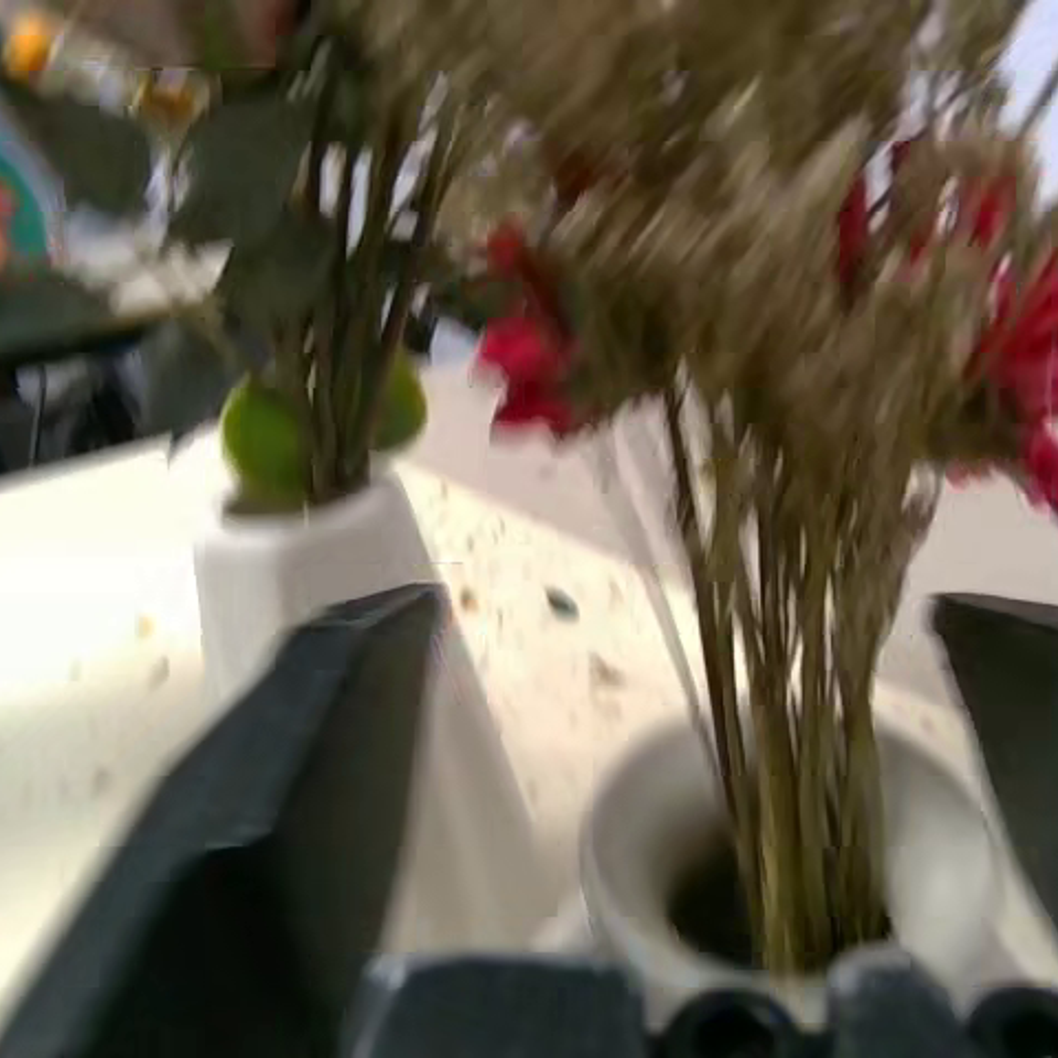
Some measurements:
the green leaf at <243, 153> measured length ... 2.5 cm
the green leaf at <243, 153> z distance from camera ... 14.3 cm
